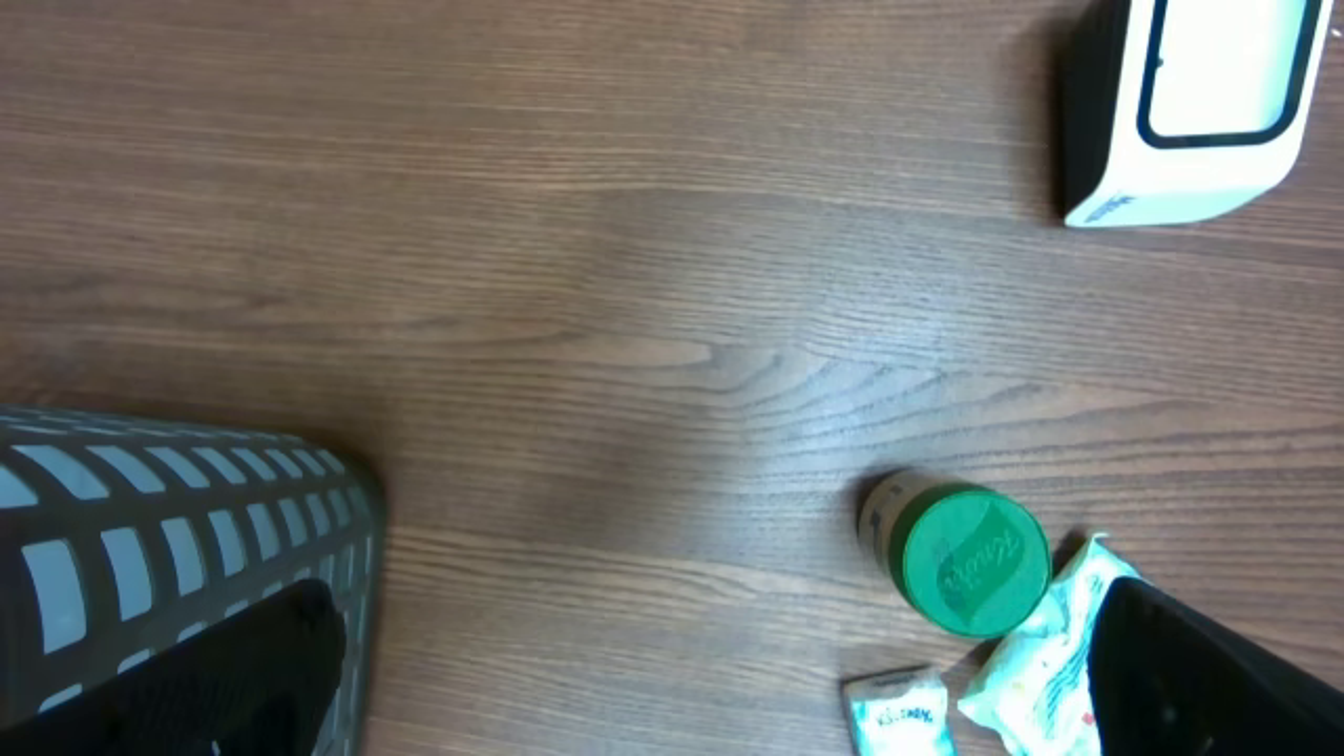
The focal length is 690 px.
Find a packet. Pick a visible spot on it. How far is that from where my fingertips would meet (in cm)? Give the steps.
Where the fingertips would meet: pixel (667, 621), depth ~ 9.5 cm
Packet: pixel (893, 700), depth ~ 35.3 cm
Forward = object depth - fingertip depth = 35.3 - 9.5 = 25.8 cm
Right of the fingertips ~ 11.5 cm
Down from the fingertips ~ 13.3 cm
Straight-line distance = sqrt(forward**2 + right**2 + down**2) = sqrt(25.8**2 + 11.5**2 + 13.3**2) = 31.2 cm
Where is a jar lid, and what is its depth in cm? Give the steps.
Position in the image: (973, 559)
Opposite edges: (920, 513), (1029, 612)
Apparent size = sqrt((1029 - 920)**2 + (612 - 513)**2) = 147 px
True size ~ 6.4 cm
Distance from the camera = focal length * true size / apparent size = 690 * 6.4 / 147 = 30.0 cm
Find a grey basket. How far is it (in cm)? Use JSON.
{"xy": [171, 517], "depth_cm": 20.1}
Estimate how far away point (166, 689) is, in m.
0.06
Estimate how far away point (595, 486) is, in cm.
38.8
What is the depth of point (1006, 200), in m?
0.38
